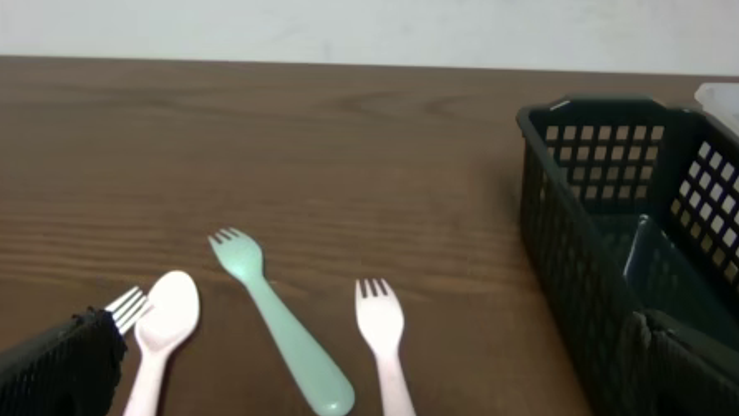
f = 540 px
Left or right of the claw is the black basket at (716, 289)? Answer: The answer is right.
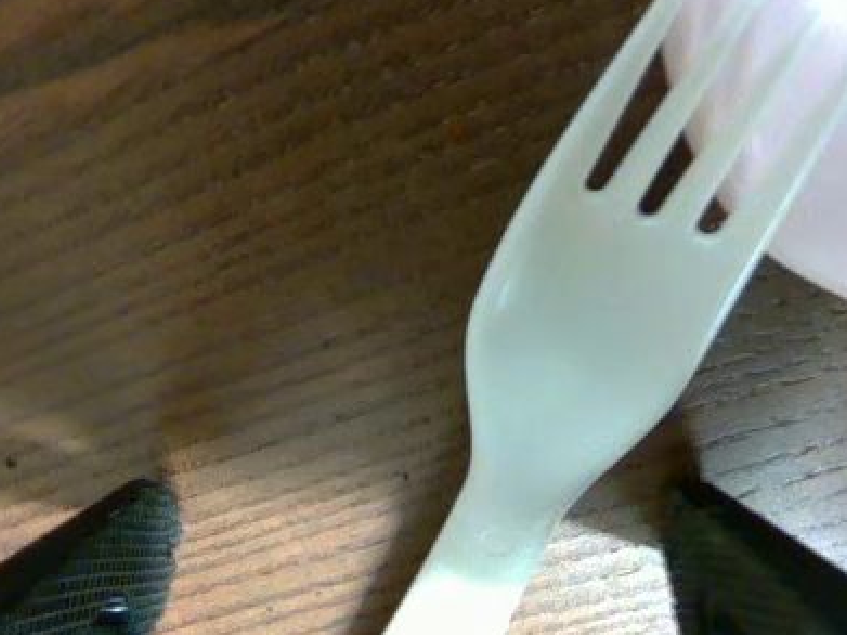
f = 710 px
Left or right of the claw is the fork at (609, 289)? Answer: The answer is right.
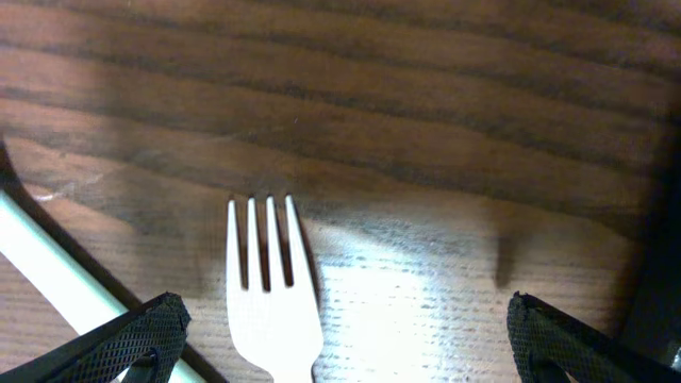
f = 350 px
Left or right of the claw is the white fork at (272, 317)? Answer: The answer is left.
